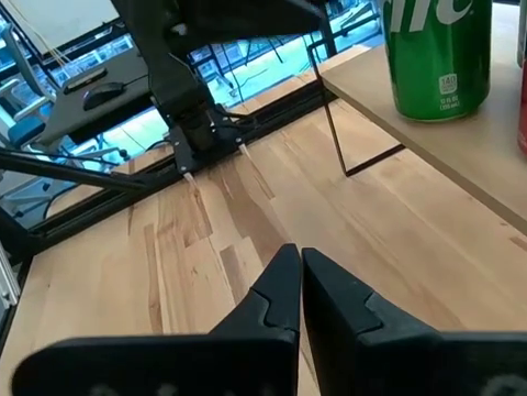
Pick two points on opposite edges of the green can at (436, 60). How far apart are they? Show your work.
True size ≈ 6.4 cm
Edges: (388, 60), (489, 60)
Apparent size = 489 - 388 = 101 px
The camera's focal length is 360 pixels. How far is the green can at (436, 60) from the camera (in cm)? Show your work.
Depth = focal length × true size / apparent size = 360 × 6.4 / 101 = 22.8 cm
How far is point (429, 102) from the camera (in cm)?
24.8
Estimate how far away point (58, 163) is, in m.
0.569
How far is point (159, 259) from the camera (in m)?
0.494
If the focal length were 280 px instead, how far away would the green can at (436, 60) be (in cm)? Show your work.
Depth = focal length × true size / apparent size = 280 × 6.4 / 101 = 17.7 cm
